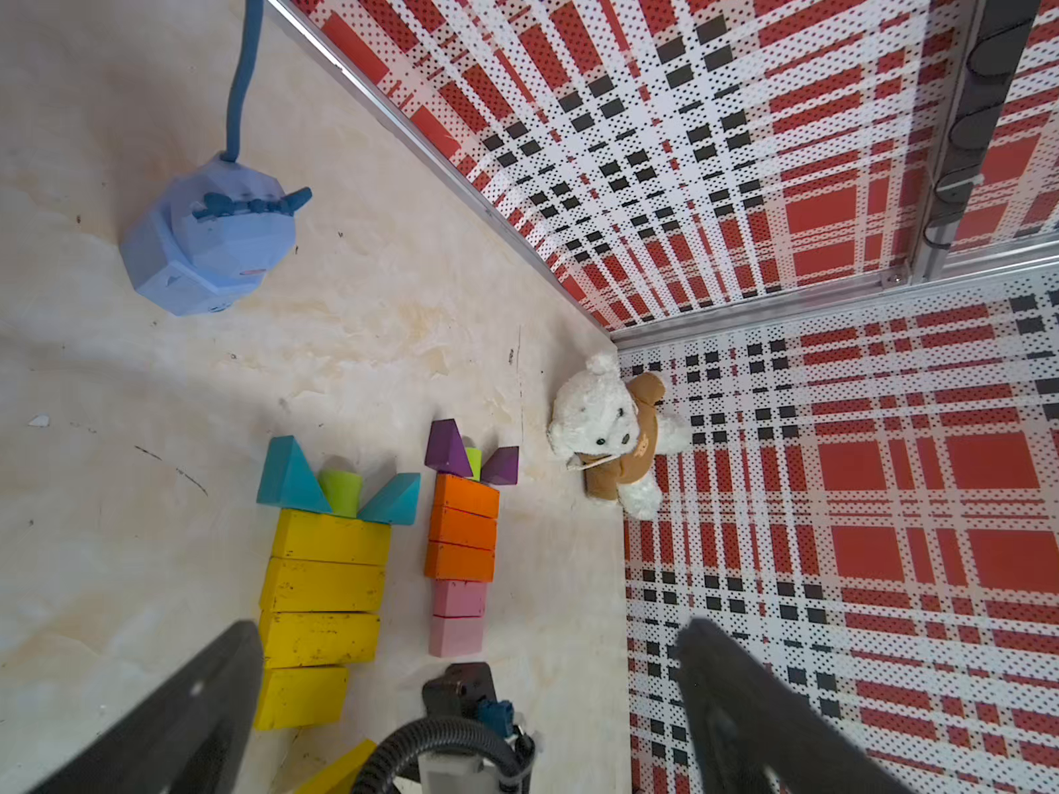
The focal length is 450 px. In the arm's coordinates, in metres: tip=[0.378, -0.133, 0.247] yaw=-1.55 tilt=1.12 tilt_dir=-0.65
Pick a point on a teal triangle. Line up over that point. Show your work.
Teal triangle: at (287, 484)
Going straight down, the gripper lands at: (113, 587)
Offset right in the picture ≈ 0.072 m
Offset up in the picture ≈ 0.055 m
Picture right, in the arm's axes = (cos(yaw), sin(yaw)) = (cos(-1.55), sin(-1.55)) = (0.021, -1.000)
Picture up, in the arm's axes = (-sin(yaw), cos(yaw)) = (1.000, 0.021)
Move = offset right × picture right + offset up × picture up = 0.072 × (0.021, -1.000) + 0.055 × (1.000, 0.021) = (0.057, -0.071) m
Goal = tip + move = (0.378, -0.133) + (0.057, -0.071) = (0.435, -0.204) m
Length of the move = √(0.057² + (-0.071)²) = 0.091 m
Lined up before the move (within 0.02 m)? 0.091 ≥ 0.02, so no
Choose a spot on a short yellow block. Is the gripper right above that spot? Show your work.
Short yellow block: at (327, 538)
Going straight down, the gripper lands at: (113, 587)
Offset right in the picture ≈ 0.118 m
Offset up in the picture ≈ 0.024 m
Picture right, in the arm's axes = (cos(yaw), sin(yaw)) = (cos(-1.55), sin(-1.55)) = (0.021, -1.000)
Picture up, in the arm's axes = (-sin(yaw), cos(yaw)) = (1.000, 0.021)
Move = offset right × picture right + offset up × picture up = 0.118 × (0.021, -1.000) + 0.024 × (1.000, 0.021) = (0.026, -0.117) m
Goal = tip + move = (0.378, -0.133) + (0.026, -0.117) = (0.404, -0.250) m
Length of the move = √(0.026² + (-0.117)²) = 0.120 m
Lined up (within 0.02 m)? 0.120 ≥ 0.02, so no
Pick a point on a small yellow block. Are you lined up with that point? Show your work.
Small yellow block: at (300, 693)
Going straight down, the gripper lands at: (113, 587)
Offset right in the picture ≈ 0.112 m
Offset up in the picture ≈ -0.066 m
Picture right, in the arm's axes = (cos(yaw), sin(yaw)) = (cos(-1.55), sin(-1.55)) = (0.021, -1.000)
Picture up, in the arm's axes = (-sin(yaw), cos(yaw)) = (1.000, 0.021)
Move = offset right × picture right + offset up × picture up = 0.112 × (0.021, -1.000) + (-0.066) × (1.000, 0.021) = (-0.064, -0.113) m
Goal = tip + move = (0.378, -0.133) + (-0.064, -0.113) = (0.314, -0.246) m
Length of the move = √((-0.064)² + (-0.113)²) = 0.130 m
Lined up (within 0.02 m)? 0.130 ≥ 0.02, so no
